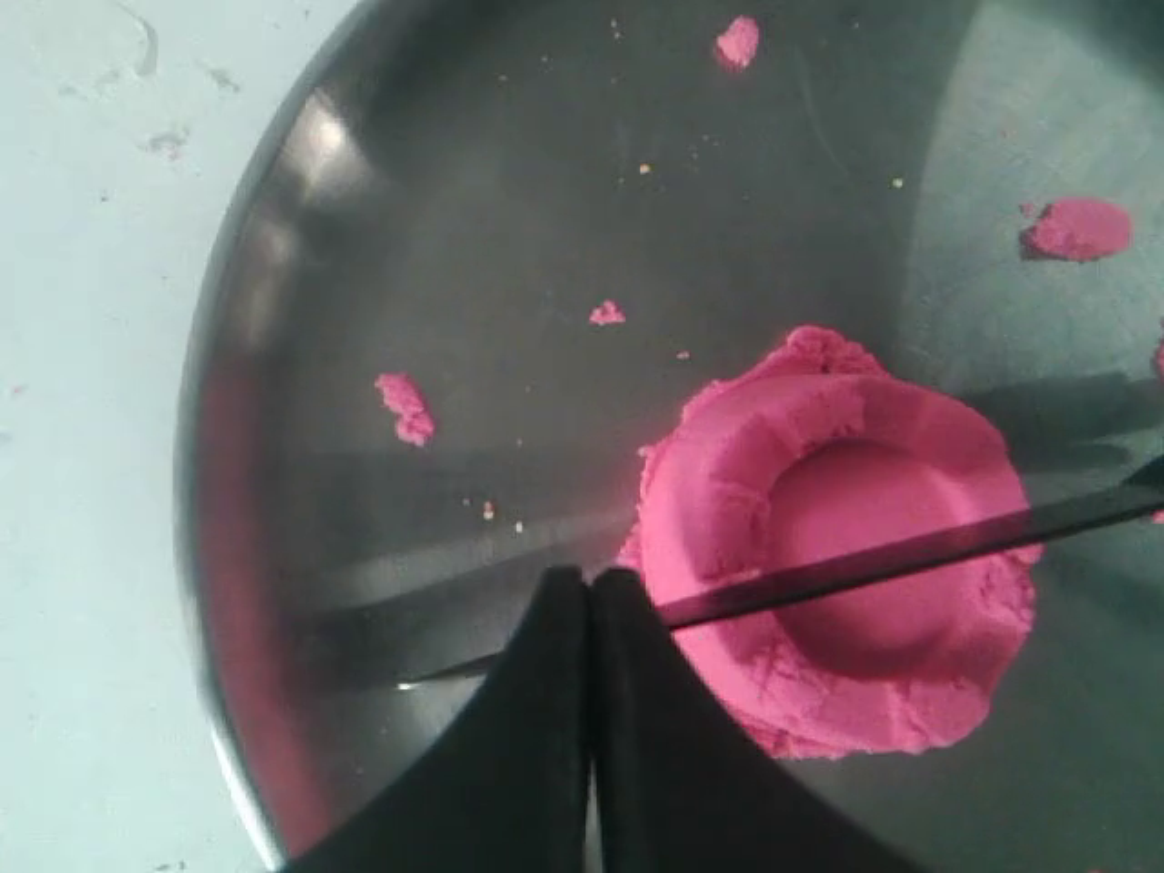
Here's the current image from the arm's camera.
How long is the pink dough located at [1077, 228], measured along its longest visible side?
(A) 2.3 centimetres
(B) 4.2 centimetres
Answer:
(A) 2.3 centimetres
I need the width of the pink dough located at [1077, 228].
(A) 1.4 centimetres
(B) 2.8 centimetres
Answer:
(A) 1.4 centimetres
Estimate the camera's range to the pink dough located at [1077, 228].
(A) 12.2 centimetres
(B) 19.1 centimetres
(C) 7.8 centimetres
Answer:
(B) 19.1 centimetres
